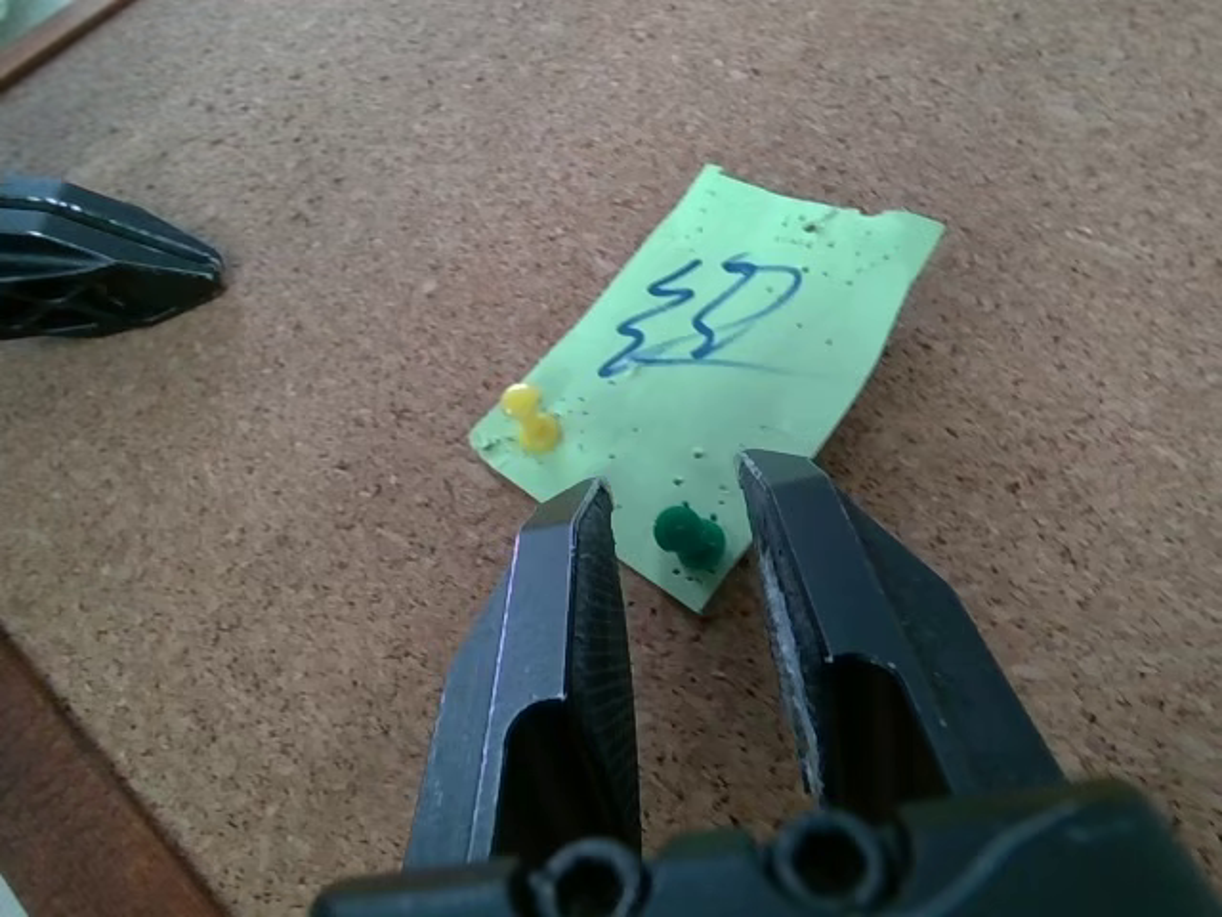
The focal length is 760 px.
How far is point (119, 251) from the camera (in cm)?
15.4
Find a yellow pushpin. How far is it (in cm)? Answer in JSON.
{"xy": [529, 419], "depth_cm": 13.4}
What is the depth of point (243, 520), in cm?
13.7
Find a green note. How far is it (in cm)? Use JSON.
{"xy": [736, 352], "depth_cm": 13.9}
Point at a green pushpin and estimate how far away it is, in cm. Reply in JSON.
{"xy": [688, 537], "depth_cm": 11.7}
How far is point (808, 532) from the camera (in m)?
0.077
